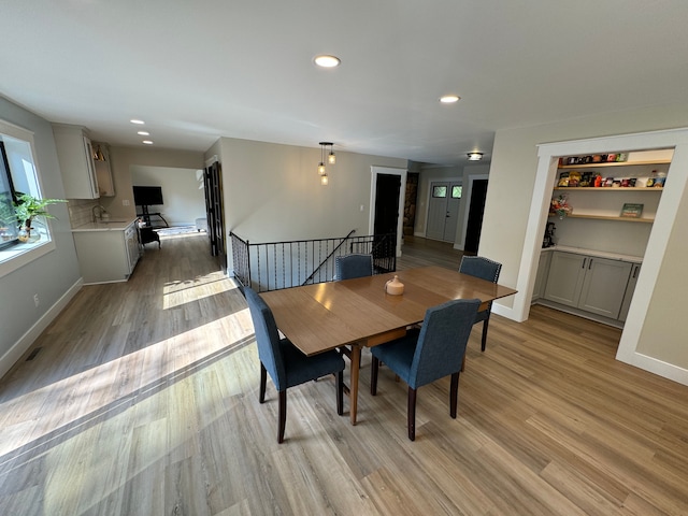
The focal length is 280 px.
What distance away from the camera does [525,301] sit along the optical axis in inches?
141

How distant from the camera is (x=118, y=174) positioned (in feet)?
20.6

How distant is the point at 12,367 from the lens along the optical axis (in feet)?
8.10

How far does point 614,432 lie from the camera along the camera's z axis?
1990 mm

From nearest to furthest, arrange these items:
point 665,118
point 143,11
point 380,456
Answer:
1. point 143,11
2. point 380,456
3. point 665,118

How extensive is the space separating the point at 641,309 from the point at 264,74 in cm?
400

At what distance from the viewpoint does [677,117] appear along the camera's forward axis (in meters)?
2.36

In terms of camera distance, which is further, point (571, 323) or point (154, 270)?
point (154, 270)

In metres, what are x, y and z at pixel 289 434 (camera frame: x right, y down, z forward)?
(-0.37, 1.20, 1.90)

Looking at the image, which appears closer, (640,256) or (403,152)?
(640,256)

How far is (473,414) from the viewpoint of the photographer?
6.93 feet

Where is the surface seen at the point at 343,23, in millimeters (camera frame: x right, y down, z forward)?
(-3, -1176, 1396)

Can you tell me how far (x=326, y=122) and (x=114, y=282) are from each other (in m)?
4.35

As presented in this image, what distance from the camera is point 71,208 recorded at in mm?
4312

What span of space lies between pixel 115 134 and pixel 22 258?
2.98m

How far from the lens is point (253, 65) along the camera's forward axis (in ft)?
6.23

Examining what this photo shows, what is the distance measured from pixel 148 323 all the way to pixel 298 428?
2496mm

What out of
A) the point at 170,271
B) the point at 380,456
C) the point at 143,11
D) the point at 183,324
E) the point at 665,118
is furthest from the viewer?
the point at 170,271

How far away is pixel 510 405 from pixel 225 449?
2.12m

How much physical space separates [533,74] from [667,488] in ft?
8.72

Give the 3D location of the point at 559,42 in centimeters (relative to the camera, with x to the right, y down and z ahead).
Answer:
(115, -115, 149)

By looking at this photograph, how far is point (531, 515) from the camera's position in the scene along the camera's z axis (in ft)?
4.73

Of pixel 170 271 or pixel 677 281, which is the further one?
pixel 170 271
